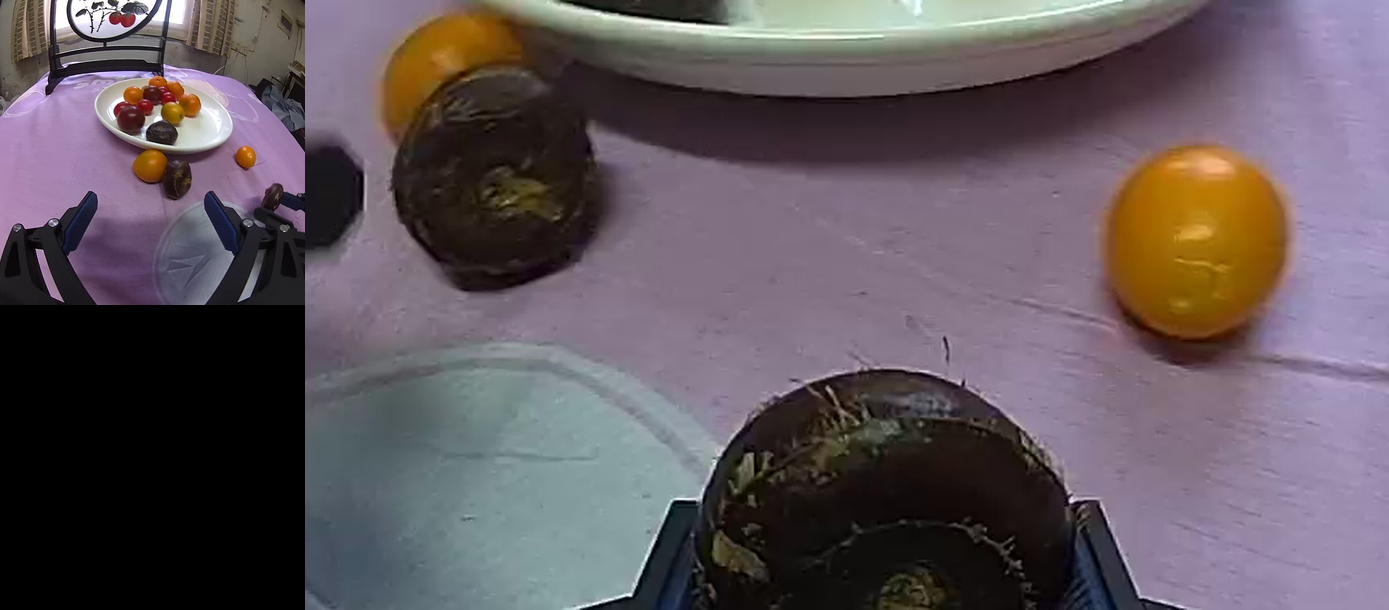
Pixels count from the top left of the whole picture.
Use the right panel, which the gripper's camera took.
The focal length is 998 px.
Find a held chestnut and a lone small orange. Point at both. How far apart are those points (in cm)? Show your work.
Held chestnut: pixel (886, 536), depth ≈ 9.9 cm
Lone small orange: pixel (1195, 240), depth ≈ 16.6 cm
Gap across the image ≈ 6.2 cm
Depth gap = 16.6 - 9.9 = 6.7 cm
Total distance = sqrt(gap across the image^2 + depth gap^2) = sqrt(6.2^2 + 6.7^2) = 9.1 cm
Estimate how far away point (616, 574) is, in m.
0.150
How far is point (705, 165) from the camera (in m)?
0.215
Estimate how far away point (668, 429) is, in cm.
16.9
